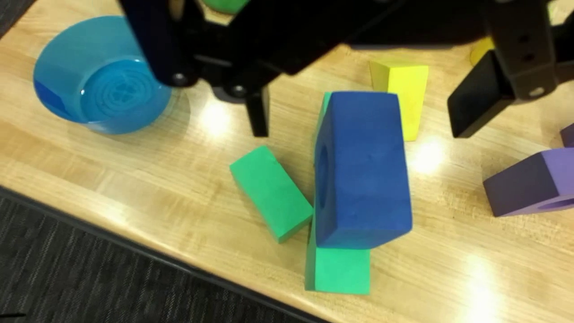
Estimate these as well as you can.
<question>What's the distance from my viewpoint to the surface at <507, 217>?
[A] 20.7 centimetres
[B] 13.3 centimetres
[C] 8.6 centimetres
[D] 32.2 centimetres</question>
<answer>D</answer>
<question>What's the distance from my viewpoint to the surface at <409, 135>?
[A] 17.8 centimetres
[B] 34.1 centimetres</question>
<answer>B</answer>
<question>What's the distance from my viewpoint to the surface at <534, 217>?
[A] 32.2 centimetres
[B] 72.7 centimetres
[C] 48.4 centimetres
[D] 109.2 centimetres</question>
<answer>A</answer>
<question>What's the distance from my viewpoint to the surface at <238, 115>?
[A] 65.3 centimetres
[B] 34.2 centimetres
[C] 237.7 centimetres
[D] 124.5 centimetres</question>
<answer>B</answer>
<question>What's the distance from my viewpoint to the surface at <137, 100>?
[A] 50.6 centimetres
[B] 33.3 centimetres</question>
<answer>B</answer>
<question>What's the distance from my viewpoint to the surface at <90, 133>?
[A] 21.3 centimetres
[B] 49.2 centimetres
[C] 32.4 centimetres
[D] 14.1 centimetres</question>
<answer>C</answer>
